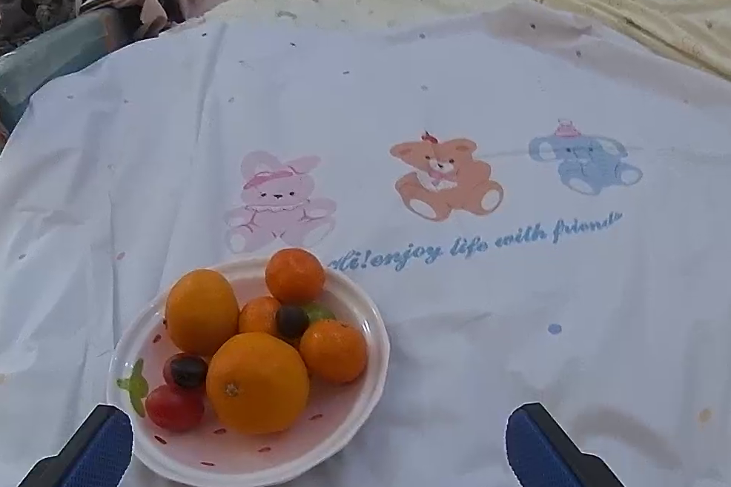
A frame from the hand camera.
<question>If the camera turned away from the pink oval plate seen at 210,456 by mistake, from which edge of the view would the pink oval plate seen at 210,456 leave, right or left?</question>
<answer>left</answer>
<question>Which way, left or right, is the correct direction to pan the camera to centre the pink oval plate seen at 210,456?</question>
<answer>left</answer>
